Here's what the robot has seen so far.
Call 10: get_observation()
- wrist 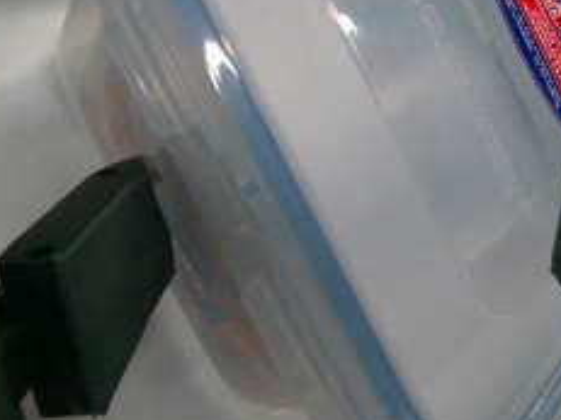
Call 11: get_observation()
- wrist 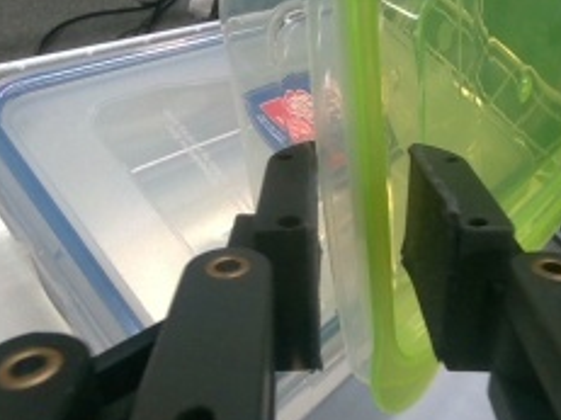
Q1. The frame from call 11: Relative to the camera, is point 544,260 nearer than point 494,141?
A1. Yes.

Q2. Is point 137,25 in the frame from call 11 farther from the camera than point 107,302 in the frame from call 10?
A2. Yes.

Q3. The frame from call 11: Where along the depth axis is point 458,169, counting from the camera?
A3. 9.6 cm.

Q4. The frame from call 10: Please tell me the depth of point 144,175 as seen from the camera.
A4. 8.7 cm.

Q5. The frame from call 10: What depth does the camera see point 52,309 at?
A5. 6.4 cm.

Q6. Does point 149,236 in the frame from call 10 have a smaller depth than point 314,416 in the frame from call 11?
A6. Yes.

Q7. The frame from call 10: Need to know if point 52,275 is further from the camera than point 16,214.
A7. No.

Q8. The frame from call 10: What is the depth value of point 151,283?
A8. 9.1 cm.

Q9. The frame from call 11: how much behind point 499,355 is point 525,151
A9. 11.9 cm.

